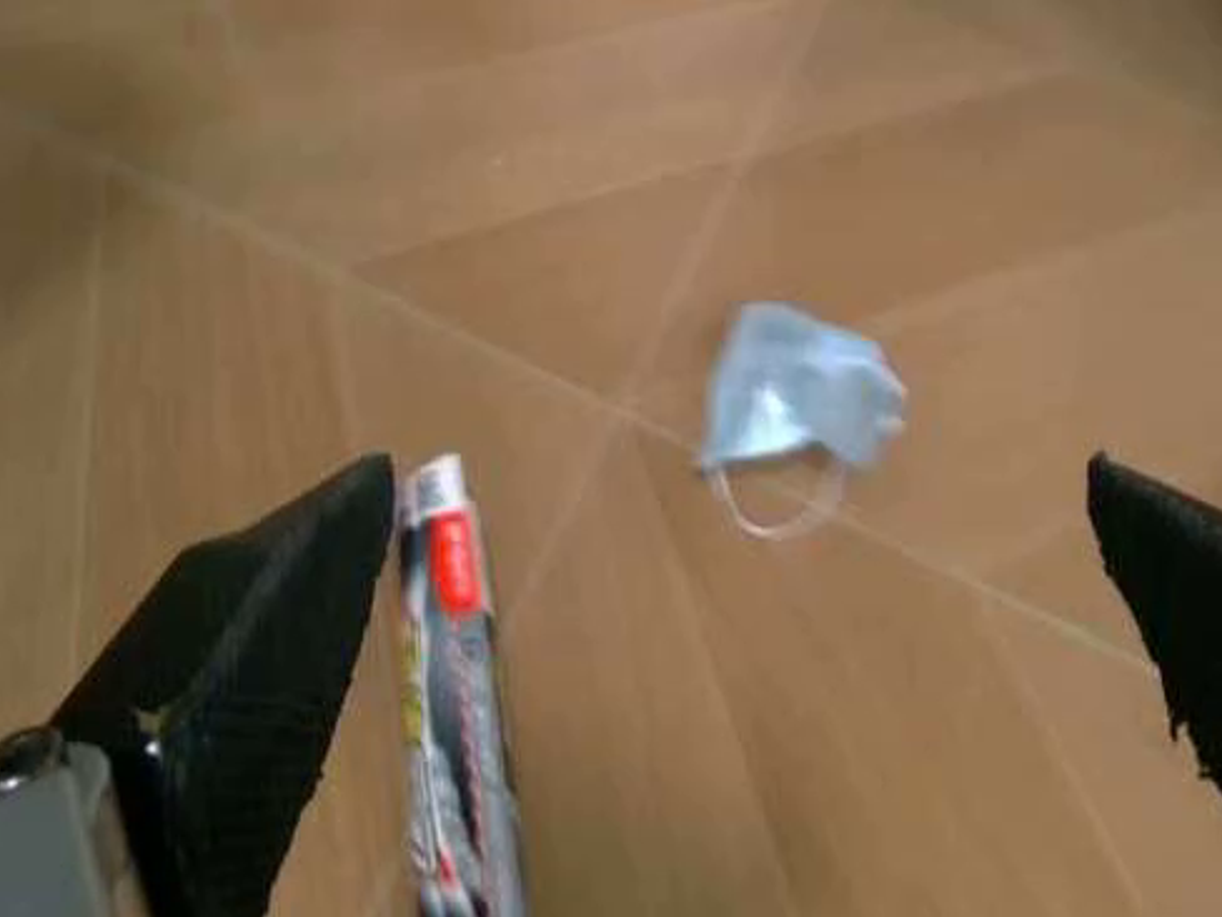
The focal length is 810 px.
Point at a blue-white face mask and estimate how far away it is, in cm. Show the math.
Pixel: (797, 384)
Opposite edges: (710, 393), (873, 463)
Span in the image = sqrt((873 - 710)**2 + (463 - 393)**2) = 177 px
True span ~ 8.9 cm
Depth = focal length * true span / span in the image = 810 * 8.9 / 177 = 40.7 cm
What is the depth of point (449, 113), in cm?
57.8
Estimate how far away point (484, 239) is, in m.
0.518
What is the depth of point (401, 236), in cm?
51.6
